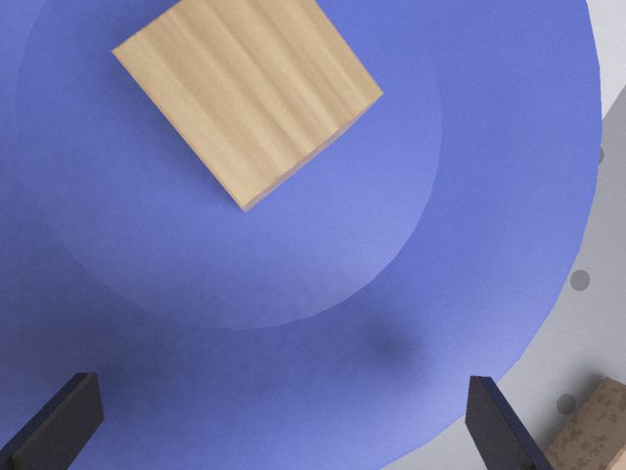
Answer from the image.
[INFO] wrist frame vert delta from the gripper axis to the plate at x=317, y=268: up: 2.5 cm
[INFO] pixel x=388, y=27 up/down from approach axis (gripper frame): up: 10.2 cm
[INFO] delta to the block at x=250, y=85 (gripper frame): left: 0.5 cm, up: 7.9 cm and back: 0.1 cm
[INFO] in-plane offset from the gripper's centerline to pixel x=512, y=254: right: 7.3 cm and up: 3.0 cm
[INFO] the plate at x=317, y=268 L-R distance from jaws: right: 0.9 cm
